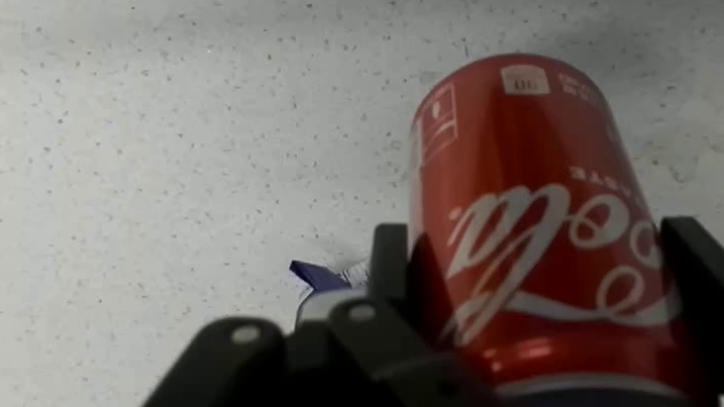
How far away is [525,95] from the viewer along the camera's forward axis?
16.7 centimetres

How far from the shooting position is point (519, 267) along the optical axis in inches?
5.22

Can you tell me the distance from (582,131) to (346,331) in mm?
74

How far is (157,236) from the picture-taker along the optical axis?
0.428m

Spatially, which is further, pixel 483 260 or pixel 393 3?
pixel 393 3

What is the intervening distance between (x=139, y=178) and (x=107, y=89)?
2.10 inches

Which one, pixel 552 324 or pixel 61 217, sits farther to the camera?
pixel 61 217

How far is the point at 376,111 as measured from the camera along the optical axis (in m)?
0.376

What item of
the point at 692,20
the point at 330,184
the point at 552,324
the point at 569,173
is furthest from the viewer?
the point at 330,184

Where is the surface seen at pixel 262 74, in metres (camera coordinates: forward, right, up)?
(0.369, -0.049, 0.064)

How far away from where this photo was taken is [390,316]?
0.400 ft

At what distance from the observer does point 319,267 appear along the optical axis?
1.422 feet

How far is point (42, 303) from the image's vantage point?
1.517 feet

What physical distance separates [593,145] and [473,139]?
0.026 metres

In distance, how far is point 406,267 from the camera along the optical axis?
14.2 cm

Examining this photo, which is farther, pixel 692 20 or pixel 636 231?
pixel 692 20

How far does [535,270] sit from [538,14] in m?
0.238

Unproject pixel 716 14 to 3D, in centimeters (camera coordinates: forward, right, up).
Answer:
(33.3, 16.4, 8.7)

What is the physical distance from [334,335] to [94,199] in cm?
32.9

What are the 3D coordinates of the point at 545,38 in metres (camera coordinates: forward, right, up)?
(0.348, 0.088, 0.079)

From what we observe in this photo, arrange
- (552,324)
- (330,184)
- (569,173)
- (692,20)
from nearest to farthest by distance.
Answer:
(552,324) < (569,173) < (692,20) < (330,184)

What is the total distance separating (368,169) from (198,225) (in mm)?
104

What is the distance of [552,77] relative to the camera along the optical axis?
0.175m
